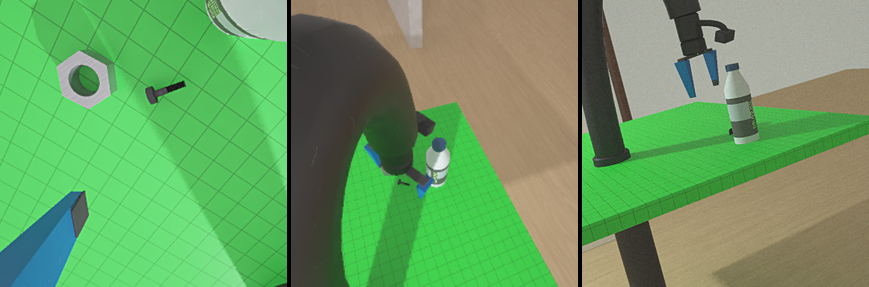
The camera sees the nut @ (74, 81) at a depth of 22.3 centimetres.
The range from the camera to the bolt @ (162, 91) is 21.3 centimetres.
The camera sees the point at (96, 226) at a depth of 29.3 centimetres.
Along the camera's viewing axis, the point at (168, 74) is 21.6 centimetres out.
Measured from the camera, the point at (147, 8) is 20.1 centimetres away.
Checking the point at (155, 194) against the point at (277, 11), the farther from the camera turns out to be the point at (155, 194).
